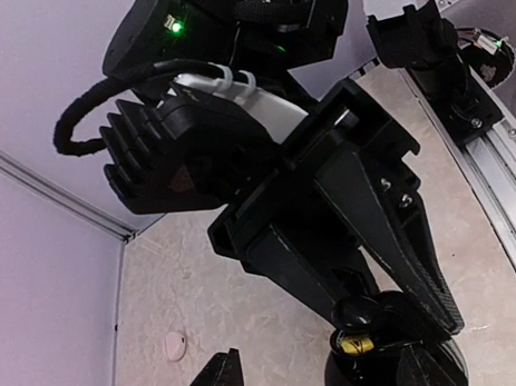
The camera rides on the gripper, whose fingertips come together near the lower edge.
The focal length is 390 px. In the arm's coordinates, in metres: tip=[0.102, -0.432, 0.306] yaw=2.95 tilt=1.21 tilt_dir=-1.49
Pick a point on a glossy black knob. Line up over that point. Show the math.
Glossy black knob: pixel (356, 315)
Where the gripper would land: (368, 378)
Error right in the image ≈ -0.002 m
Error up in the image ≈ 0.021 m
Image right, in the arm's axes = (cos(yaw), sin(yaw)) = (cos(2.95), sin(2.95)) = (-0.982, 0.190)
Image up, in the arm's axes = (-sin(yaw), cos(yaw)) = (-0.190, -0.982)
Move = error right × image right + error up × image up = -0.002 × (-0.982, 0.190) + 0.021 × (-0.190, -0.982) = (-0.002, -0.021) m
New position = tip + move = (0.102, -0.432) + (-0.002, -0.021) = (0.100, -0.453) m
Distance to move = √((-0.002)² + (-0.021)²) = 0.021 m
Lined up before moving (within 0.02 m)? 0.021 ≥ 0.02, so no
